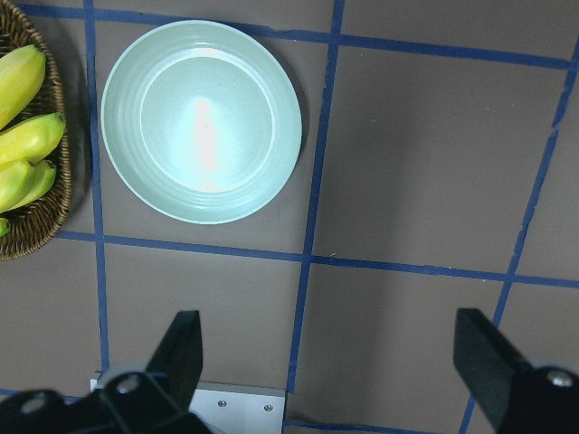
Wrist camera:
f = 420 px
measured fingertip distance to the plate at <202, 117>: 0.32 m.
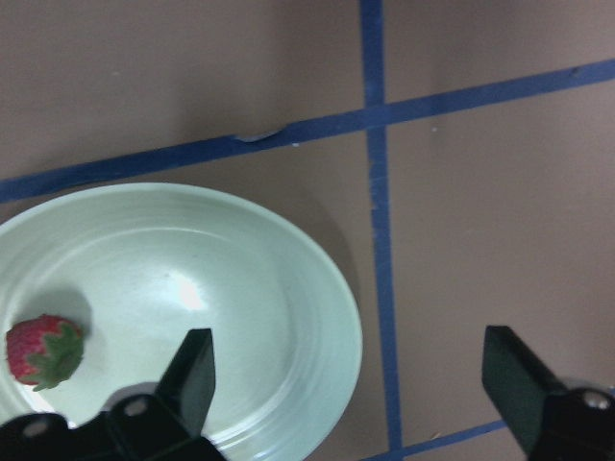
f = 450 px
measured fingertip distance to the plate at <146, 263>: 0.10 m.
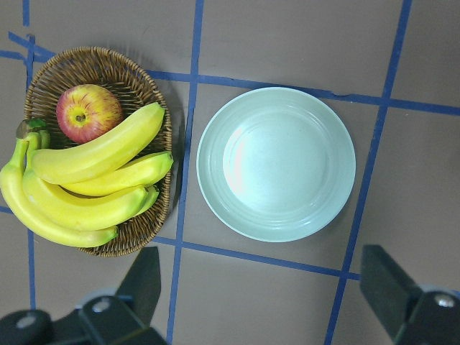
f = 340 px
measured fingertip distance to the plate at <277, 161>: 0.28 m.
